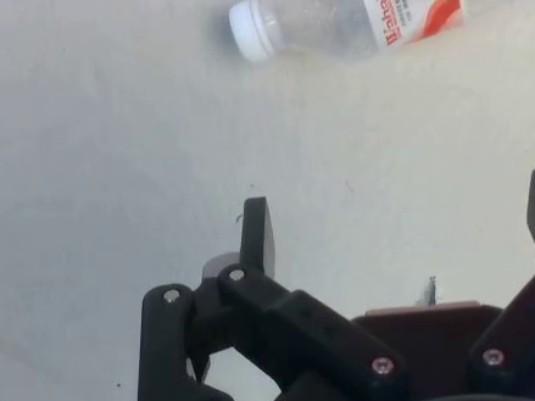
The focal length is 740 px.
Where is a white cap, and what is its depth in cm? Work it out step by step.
Location: (246, 20)
Edges: (234, 37), (265, 26)
Size in pixels = √((265 - 234)² + (37 - 26)²) = 33 px
Actual size ≈ 1.8 cm
Distance from the camera = focal length · actual size / size in pixels = 740 · 1.8 / 33 = 40.4 cm
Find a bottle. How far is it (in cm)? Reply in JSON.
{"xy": [344, 28], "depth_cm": 38.9}
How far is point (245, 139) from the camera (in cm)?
49.4
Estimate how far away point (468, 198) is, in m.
0.527
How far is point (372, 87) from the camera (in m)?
0.471
